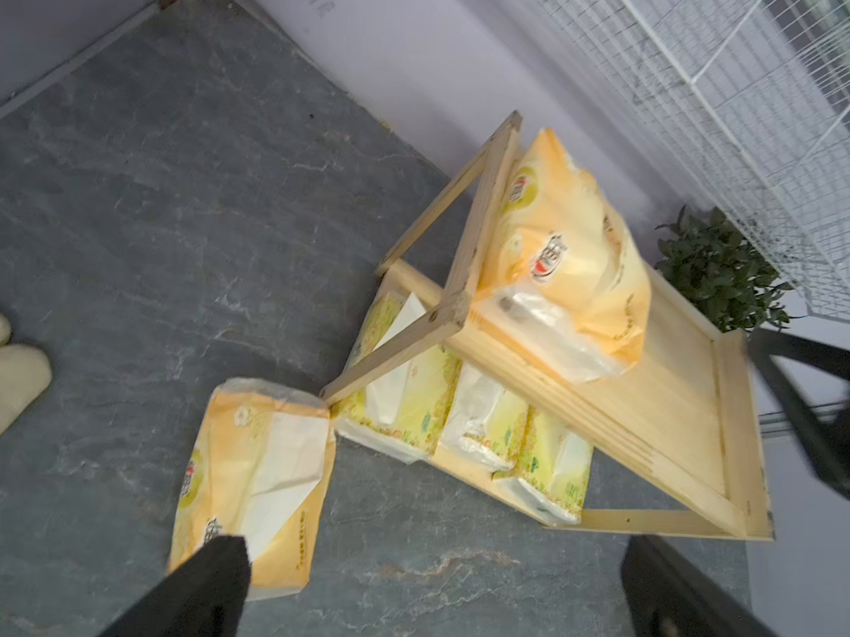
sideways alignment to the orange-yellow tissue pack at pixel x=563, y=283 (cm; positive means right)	7.3
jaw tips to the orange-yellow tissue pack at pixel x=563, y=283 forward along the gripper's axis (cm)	14.1
